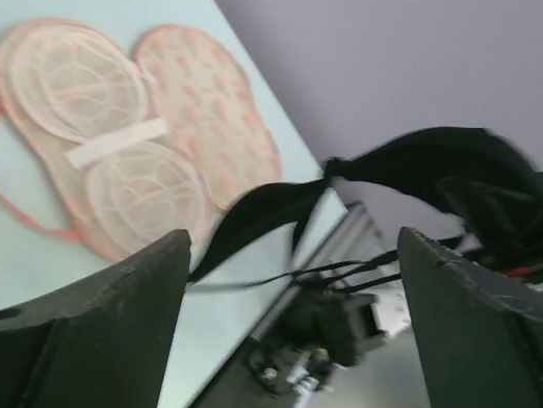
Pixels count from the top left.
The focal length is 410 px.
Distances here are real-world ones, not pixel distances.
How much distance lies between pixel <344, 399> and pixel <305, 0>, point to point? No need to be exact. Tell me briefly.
Just about 66 cm.
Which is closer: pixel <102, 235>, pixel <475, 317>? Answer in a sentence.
The nearer one is pixel <475, 317>.
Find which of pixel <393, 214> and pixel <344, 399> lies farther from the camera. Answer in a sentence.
Pixel <393, 214>, it's more distant.
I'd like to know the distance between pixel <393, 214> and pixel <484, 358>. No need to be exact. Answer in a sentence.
I get 75 cm.
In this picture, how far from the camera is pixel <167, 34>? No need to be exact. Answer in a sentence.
I'd say 62 cm.
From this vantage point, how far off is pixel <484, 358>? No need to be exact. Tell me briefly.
Close to 8 cm.
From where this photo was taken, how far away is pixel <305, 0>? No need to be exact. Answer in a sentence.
Its depth is about 67 cm.
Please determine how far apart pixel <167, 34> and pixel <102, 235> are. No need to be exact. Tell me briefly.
33 cm or so.
